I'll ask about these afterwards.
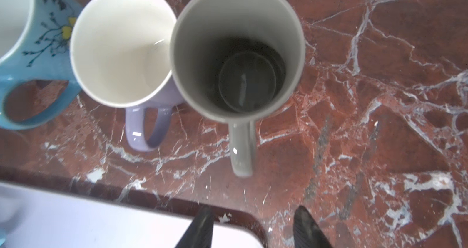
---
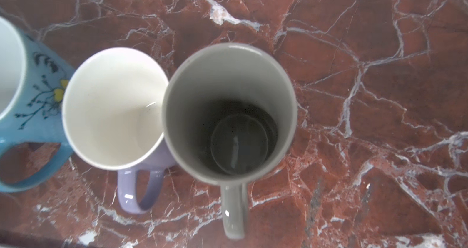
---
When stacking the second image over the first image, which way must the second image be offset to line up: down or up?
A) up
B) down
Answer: A) up
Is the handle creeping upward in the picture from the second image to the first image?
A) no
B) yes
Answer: B) yes
